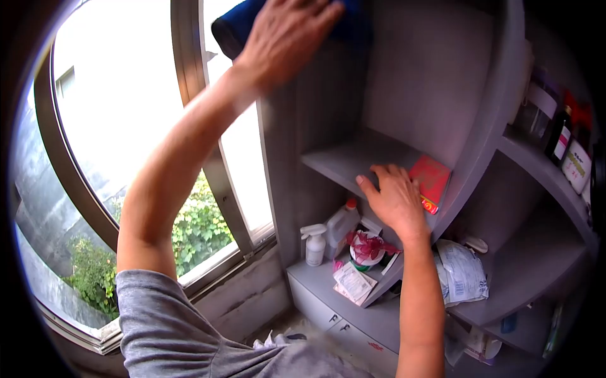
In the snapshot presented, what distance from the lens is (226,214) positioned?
0.413 m

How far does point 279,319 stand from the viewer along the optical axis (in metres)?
1.056

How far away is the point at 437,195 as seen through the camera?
322 millimetres

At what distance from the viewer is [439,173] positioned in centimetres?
37.5

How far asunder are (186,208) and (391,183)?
8.151 feet

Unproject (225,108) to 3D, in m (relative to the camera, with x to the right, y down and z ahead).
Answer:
(-0.082, -0.076, 0.163)

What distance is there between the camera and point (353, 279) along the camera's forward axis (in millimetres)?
650

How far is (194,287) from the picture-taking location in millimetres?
436

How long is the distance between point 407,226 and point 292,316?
1166 millimetres

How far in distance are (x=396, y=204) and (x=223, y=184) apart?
1.052ft

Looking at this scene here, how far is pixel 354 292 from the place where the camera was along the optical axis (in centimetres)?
61.8

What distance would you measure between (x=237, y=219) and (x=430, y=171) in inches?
18.31

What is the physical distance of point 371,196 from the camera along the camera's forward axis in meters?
0.299

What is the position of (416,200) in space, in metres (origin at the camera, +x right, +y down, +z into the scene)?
(0.168, 0.021, 0.274)

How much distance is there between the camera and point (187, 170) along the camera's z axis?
172mm

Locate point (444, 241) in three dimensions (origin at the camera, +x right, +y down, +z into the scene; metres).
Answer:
(0.305, 0.124, 0.350)

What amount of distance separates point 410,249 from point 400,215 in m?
0.052

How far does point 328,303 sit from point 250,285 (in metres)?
0.295
